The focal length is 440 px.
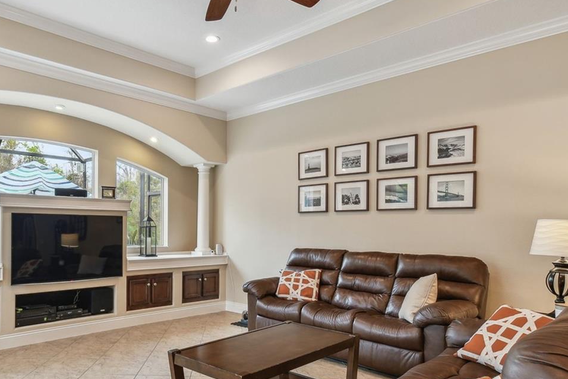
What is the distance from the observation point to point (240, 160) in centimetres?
648

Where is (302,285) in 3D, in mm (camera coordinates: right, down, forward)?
(176, 1048, 4834)

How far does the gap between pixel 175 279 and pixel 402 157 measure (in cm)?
322

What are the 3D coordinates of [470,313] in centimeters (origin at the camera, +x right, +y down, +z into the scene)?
(145, 100, 373)

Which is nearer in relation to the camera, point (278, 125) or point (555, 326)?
point (555, 326)

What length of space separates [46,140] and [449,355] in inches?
191

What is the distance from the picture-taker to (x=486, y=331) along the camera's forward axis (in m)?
2.91

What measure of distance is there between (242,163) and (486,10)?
3.51 meters

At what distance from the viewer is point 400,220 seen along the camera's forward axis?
16.4 feet

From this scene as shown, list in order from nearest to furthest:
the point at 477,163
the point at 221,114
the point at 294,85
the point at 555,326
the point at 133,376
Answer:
the point at 555,326 < the point at 133,376 < the point at 477,163 < the point at 294,85 < the point at 221,114

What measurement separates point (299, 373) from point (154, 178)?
150 inches

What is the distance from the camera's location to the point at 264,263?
608 centimetres

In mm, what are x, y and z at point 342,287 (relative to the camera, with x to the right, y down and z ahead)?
(593, 1044, 4787)

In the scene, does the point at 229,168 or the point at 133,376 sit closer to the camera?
the point at 133,376

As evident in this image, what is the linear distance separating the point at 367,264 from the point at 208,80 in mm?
3026

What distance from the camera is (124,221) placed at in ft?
17.4

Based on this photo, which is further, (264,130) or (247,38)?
(264,130)

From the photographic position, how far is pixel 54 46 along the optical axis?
14.3 ft

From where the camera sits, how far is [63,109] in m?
5.10

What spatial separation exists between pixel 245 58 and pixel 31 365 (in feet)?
13.1

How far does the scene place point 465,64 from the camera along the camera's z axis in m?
4.69

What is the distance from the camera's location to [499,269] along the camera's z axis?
4.35 metres

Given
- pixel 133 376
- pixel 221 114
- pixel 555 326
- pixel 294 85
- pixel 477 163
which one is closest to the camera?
pixel 555 326
